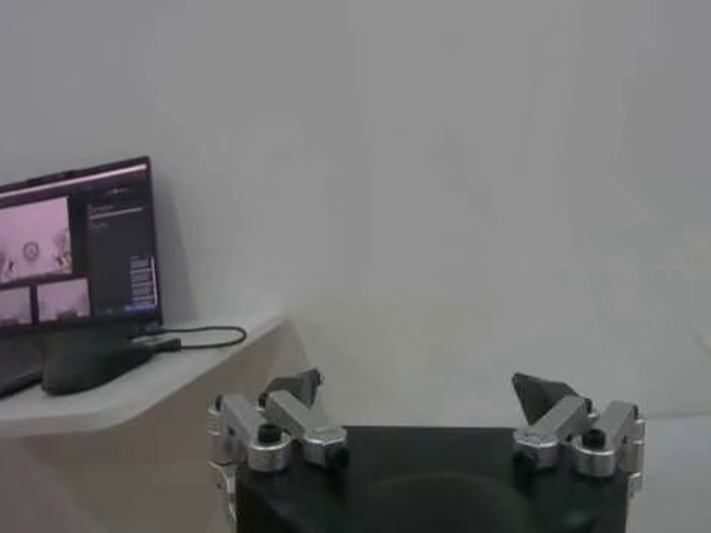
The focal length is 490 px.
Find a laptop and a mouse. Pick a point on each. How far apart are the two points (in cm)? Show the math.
Laptop: pixel (59, 229), depth ~ 72.3 cm
Mouse: pixel (78, 369), depth ~ 45.8 cm
Gap across the image ~ 25.1 cm
Depth gap = 72.3 - 45.8 = 26.5 cm
Total distance = sqrt(gap across the image**2 + depth gap**2) = sqrt(25.1**2 + 26.5**2) = 36.5 cm
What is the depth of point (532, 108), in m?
0.645
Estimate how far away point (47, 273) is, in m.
0.728
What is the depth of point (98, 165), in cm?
75.2
